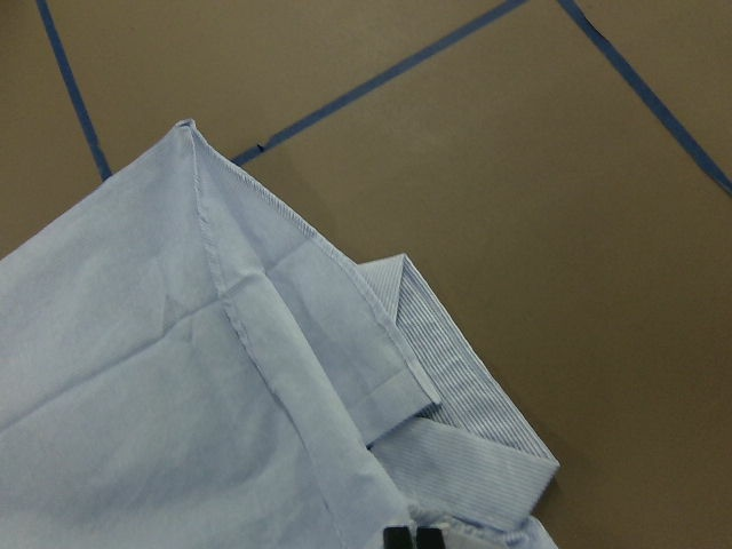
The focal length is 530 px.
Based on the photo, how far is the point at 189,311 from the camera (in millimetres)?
372

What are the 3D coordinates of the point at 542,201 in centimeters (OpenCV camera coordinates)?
(12.2, -5.0, 36.9)

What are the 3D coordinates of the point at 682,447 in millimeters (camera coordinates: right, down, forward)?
(185, 103, 310)

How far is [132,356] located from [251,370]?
9.3 cm

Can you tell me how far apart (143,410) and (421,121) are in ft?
0.944

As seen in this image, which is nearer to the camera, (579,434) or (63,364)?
(579,434)

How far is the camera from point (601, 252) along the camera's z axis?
1.155 feet

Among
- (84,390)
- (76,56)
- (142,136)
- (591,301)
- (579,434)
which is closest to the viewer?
(579,434)

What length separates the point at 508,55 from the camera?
0.410 metres

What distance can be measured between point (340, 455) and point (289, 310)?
0.100m

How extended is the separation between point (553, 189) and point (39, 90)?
467 millimetres

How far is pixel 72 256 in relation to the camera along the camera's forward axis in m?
0.408

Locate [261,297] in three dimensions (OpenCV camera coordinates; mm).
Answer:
(-71, 17, 355)

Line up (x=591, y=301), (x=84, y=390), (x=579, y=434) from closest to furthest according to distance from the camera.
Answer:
1. (x=579, y=434)
2. (x=591, y=301)
3. (x=84, y=390)

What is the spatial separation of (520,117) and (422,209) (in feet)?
0.334

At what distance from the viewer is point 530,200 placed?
1.218 feet

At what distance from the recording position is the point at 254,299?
1.168ft

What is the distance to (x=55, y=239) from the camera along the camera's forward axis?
417 millimetres

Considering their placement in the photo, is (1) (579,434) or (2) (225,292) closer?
(1) (579,434)

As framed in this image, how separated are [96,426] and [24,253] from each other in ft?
0.528

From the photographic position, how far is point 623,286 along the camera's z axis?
34.3cm

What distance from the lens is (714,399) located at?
31.4 cm
